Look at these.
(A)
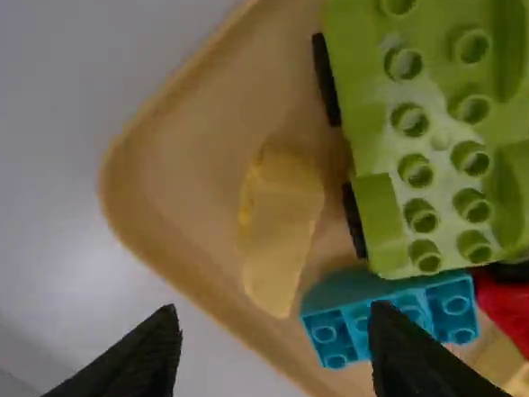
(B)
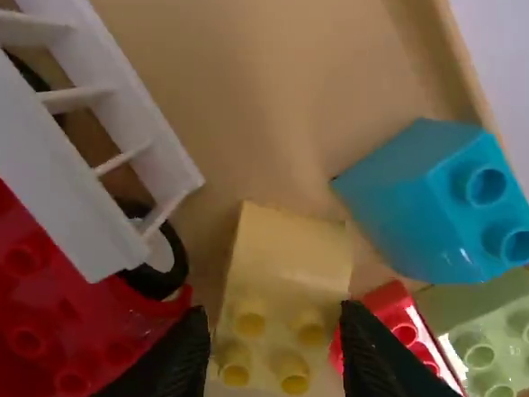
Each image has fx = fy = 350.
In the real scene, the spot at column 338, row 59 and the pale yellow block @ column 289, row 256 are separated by 0.052 m, point to point.
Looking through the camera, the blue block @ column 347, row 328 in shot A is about 0.139 m away.
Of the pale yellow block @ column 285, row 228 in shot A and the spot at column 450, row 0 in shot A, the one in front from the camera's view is the spot at column 450, row 0 in shot A.
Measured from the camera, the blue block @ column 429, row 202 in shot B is 0.074 m away.
